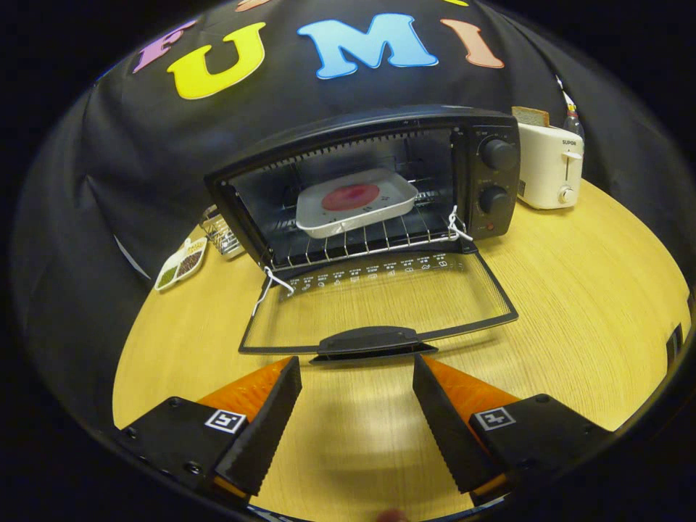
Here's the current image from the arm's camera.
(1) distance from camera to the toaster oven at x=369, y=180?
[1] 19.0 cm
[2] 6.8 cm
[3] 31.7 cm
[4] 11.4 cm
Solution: [3] 31.7 cm
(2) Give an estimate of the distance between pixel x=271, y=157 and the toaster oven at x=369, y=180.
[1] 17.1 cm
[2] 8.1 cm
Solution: [1] 17.1 cm
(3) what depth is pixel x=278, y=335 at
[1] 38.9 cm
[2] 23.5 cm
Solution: [2] 23.5 cm
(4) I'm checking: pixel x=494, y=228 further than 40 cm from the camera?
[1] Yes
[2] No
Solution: [2] No
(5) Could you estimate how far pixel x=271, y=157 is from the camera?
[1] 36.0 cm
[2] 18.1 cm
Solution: [2] 18.1 cm
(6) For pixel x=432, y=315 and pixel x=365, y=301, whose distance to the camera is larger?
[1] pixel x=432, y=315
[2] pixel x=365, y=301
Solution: [2] pixel x=365, y=301
